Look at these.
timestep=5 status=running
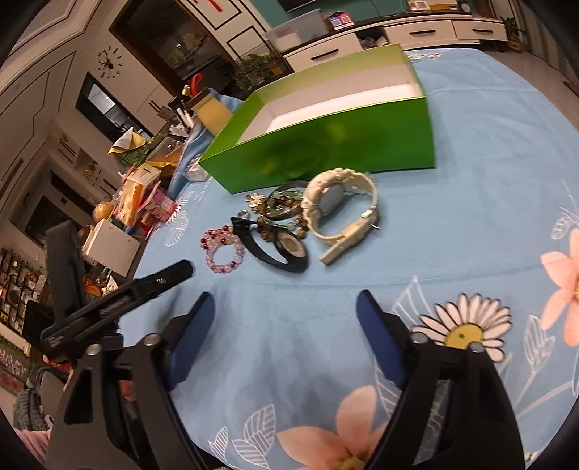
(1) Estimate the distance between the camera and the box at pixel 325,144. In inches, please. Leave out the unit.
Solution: 7.6
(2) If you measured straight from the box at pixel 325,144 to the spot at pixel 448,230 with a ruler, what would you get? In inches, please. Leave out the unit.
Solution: 5.1
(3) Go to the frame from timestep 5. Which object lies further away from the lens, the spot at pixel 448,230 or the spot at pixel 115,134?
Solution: spot at pixel 115,134
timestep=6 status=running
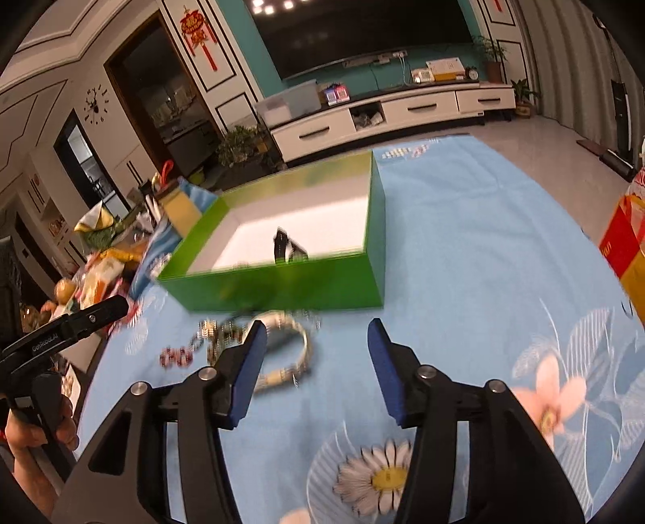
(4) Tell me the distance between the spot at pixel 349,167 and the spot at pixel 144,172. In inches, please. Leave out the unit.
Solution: 113.3
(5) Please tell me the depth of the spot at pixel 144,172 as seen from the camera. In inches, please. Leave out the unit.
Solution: 85.6
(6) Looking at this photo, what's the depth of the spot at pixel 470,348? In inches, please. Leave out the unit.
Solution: 6.3
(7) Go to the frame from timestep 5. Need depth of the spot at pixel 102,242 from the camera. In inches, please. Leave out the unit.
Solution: 15.2
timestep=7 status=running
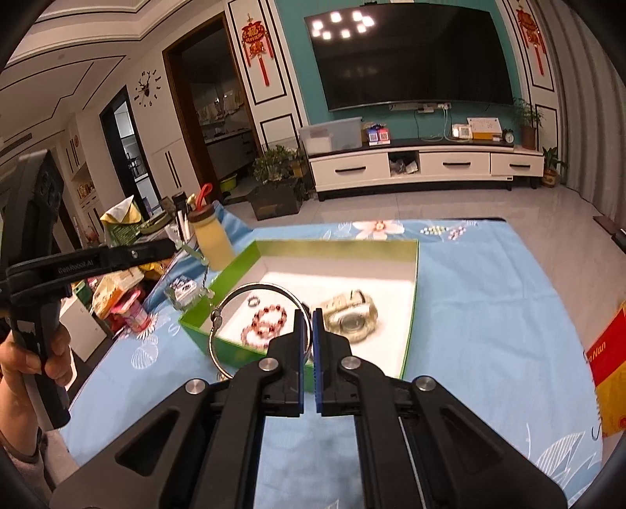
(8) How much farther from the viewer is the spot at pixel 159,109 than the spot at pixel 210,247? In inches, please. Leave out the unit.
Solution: 60.6
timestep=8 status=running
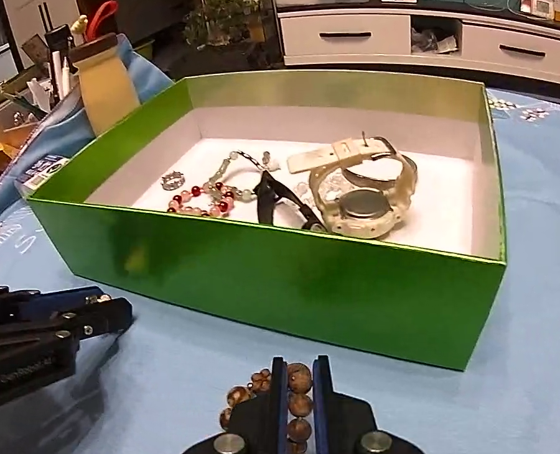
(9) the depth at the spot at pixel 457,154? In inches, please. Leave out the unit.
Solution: 11.7
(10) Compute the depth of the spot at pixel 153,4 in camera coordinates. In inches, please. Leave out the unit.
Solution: 117.4
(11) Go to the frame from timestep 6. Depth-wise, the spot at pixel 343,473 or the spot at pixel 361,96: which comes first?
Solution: spot at pixel 343,473
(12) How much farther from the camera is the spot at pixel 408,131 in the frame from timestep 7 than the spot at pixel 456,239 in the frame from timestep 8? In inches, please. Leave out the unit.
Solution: 59.2
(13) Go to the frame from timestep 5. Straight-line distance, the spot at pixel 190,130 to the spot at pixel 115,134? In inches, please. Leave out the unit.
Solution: 149.4
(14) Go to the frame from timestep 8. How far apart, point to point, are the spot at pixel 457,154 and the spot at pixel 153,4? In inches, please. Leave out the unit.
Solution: 142.5
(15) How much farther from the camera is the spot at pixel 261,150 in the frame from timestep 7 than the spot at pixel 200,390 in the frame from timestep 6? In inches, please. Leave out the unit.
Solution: 81.1
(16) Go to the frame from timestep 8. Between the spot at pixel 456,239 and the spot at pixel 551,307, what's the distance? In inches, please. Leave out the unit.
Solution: 3.0
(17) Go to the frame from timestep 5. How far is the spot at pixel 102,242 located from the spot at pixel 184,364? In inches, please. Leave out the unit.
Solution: 19.5
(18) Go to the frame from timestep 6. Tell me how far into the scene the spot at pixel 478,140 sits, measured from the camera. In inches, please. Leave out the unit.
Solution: 15.4
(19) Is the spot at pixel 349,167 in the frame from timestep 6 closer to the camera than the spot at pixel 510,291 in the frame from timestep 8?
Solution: No.
